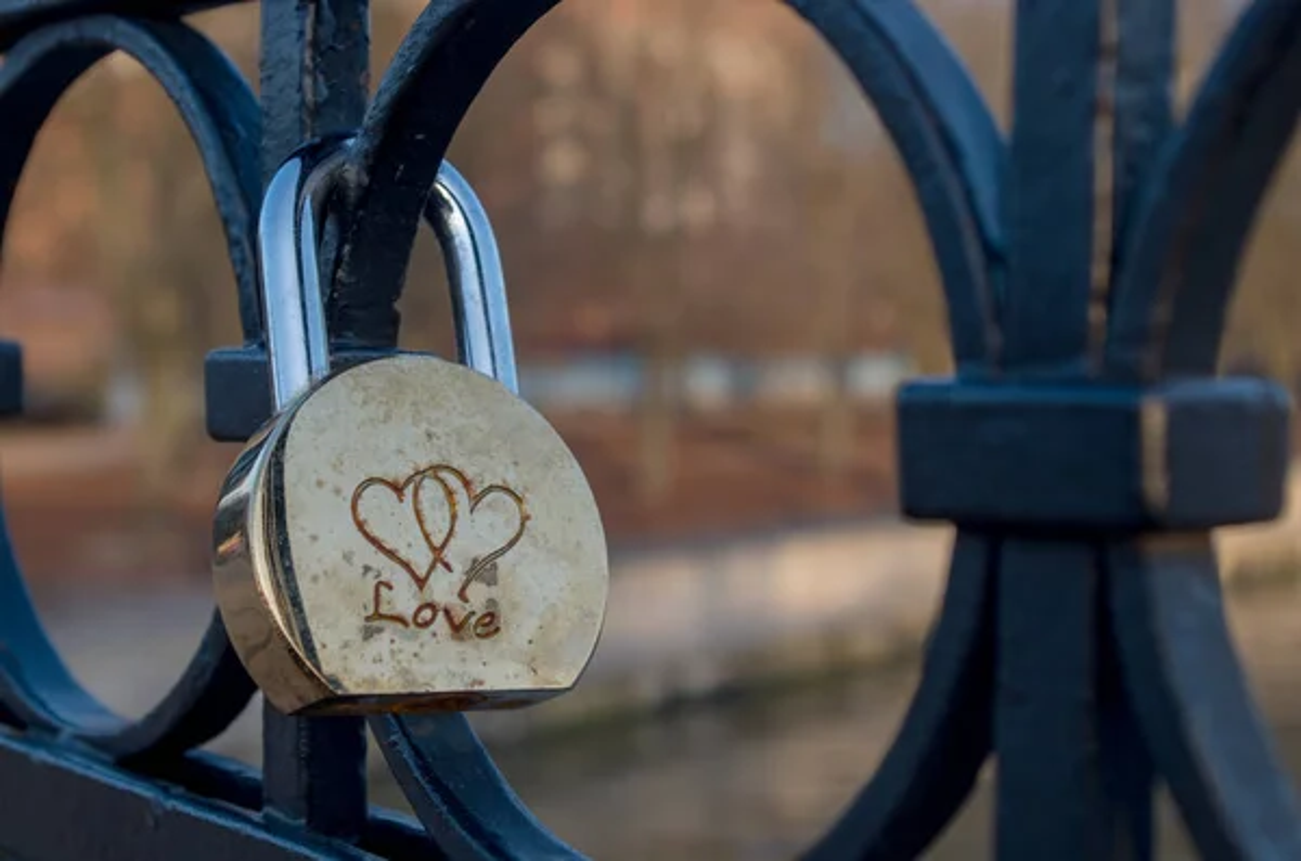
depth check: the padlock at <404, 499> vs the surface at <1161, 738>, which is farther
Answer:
padlock at <404, 499>
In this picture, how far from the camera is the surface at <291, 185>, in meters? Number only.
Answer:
0.487
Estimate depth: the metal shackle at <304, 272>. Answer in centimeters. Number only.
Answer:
47.6
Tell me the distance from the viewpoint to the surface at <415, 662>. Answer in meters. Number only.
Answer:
0.424
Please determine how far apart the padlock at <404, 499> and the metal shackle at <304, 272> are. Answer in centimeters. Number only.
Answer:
6.2
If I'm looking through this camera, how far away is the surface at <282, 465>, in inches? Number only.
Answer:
16.7
